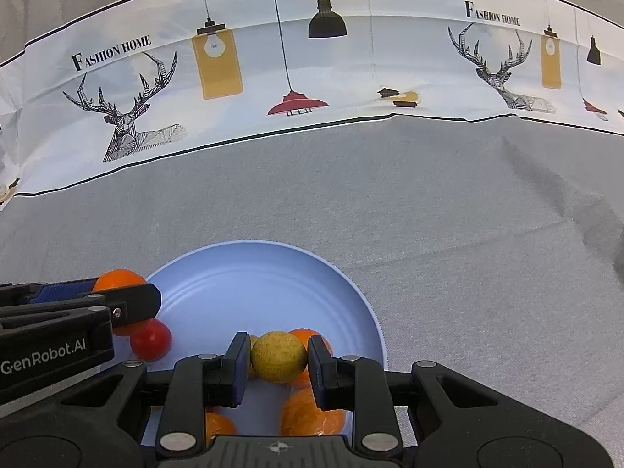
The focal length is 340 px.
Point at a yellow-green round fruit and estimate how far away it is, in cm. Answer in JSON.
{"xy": [278, 356], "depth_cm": 13.0}
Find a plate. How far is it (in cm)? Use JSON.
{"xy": [265, 275], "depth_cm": 26.5}
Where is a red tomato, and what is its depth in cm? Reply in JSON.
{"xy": [151, 338], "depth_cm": 22.5}
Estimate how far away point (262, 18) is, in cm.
39.8
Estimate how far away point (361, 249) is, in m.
0.28
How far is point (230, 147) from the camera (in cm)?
38.5
